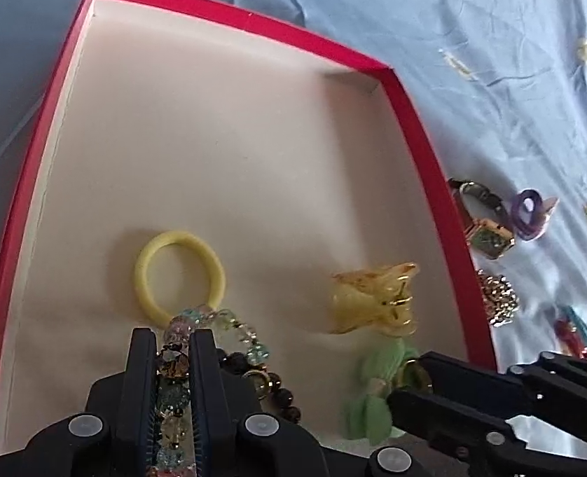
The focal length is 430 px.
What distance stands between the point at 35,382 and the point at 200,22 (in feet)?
0.719

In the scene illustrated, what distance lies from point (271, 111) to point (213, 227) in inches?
3.67

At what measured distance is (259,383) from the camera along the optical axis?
5.92 inches

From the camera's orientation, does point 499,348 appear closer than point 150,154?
No

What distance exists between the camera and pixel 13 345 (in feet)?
0.378

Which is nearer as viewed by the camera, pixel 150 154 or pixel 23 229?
pixel 23 229

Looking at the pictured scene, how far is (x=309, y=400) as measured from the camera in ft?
0.531

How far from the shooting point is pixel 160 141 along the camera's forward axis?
18.9cm

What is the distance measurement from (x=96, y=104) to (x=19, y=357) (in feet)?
0.408

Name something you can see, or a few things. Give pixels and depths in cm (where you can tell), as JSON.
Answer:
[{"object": "yellow hair tie", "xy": [178, 271]}, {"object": "red-rimmed box", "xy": [242, 18], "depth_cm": 24.2}, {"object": "pastel bead bracelet", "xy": [173, 403]}]

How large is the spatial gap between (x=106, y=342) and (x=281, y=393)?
67mm

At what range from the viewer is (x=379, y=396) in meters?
0.163

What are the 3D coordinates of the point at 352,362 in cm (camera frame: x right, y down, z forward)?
(2.7, 5.2, 18.0)

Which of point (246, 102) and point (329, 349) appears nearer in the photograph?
point (329, 349)

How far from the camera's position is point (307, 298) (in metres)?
0.186

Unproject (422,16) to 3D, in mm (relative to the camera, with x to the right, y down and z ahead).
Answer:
(159, -240, 426)

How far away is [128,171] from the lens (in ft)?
0.566

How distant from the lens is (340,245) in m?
0.212
